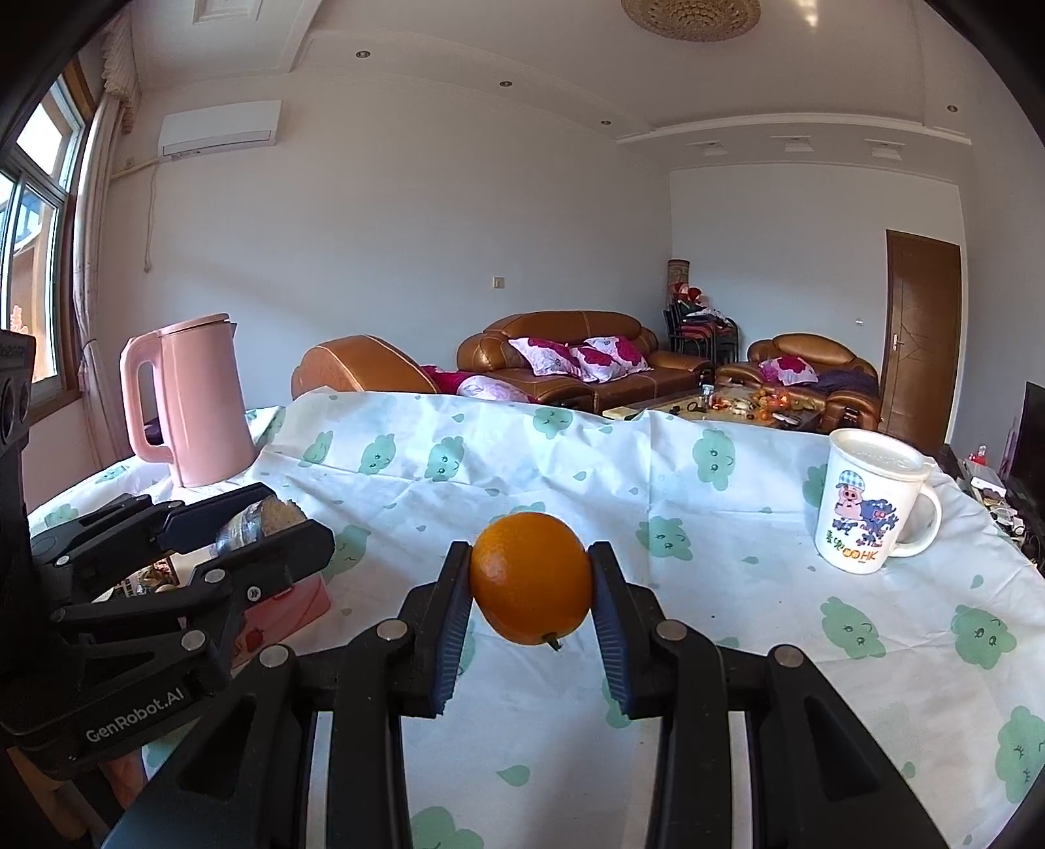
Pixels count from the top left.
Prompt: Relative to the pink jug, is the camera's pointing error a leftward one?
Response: no

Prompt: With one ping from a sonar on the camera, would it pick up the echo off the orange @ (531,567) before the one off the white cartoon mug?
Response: yes

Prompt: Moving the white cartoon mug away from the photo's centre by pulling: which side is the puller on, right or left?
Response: right

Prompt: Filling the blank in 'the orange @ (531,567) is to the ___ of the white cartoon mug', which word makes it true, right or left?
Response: left

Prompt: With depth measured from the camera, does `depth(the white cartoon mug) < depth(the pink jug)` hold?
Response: yes

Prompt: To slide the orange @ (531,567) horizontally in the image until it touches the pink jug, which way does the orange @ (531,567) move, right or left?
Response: left

